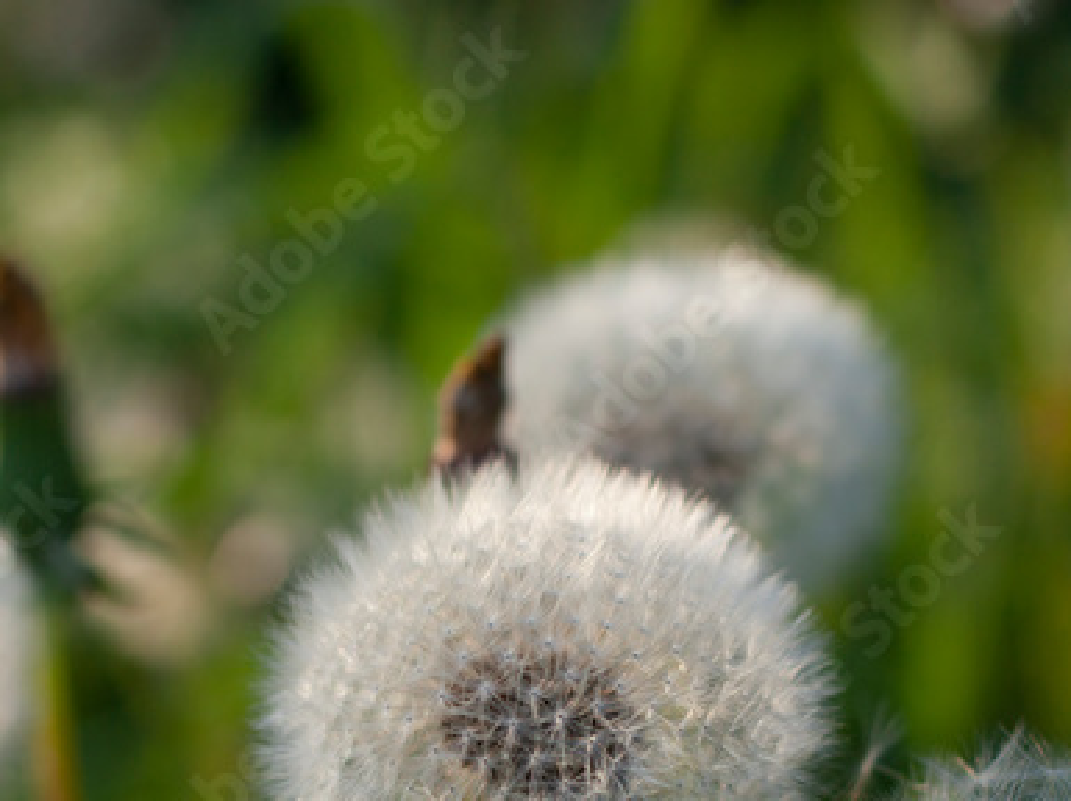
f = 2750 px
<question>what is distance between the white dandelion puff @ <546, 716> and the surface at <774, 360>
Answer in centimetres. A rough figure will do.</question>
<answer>7 cm</answer>
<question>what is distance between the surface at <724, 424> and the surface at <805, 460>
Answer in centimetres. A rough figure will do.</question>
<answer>1 cm</answer>
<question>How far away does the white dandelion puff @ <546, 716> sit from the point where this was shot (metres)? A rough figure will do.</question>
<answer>0.22 m</answer>
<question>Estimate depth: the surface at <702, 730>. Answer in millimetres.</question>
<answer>220 mm</answer>
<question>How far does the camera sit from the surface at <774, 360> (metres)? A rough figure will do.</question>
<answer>0.28 m</answer>
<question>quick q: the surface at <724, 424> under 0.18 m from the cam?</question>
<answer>no</answer>
